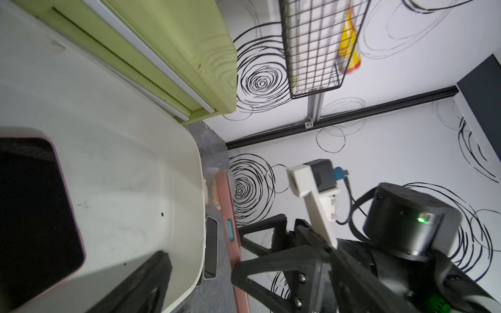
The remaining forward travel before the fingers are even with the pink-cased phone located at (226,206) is seven centimetres.
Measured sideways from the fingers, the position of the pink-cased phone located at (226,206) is two centimetres left.
